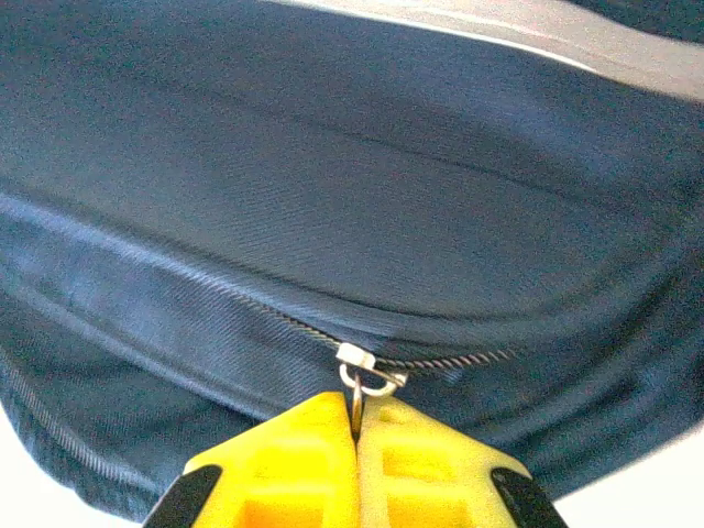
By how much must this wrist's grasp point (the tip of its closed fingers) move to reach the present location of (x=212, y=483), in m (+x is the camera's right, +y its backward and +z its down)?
(-0.020, 0.034, -0.003)

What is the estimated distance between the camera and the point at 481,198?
0.404 ft

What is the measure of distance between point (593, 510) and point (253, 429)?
149 mm

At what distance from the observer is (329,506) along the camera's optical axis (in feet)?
0.181

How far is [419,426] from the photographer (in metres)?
0.077

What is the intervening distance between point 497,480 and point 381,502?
0.017 m

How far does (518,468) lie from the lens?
0.064 metres

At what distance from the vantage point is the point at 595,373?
0.122 metres

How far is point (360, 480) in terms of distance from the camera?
6.1 centimetres

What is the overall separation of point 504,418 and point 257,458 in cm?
8.2

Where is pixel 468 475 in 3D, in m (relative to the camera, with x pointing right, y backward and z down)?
(0.017, -0.062, 0.030)

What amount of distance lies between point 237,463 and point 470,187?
95 millimetres

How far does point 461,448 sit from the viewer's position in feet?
0.227

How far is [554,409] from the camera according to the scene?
0.123 metres

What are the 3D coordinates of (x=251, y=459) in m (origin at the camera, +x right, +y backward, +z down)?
(-0.015, -0.067, 0.030)

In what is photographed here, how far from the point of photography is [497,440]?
0.404 ft

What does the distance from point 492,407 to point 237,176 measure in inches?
3.88

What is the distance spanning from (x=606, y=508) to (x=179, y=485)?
0.543ft

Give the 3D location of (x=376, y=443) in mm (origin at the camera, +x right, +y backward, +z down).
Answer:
(4, -71, 30)

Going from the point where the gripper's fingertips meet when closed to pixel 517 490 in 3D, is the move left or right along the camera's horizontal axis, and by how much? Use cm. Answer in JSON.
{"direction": "right", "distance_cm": 2.2}
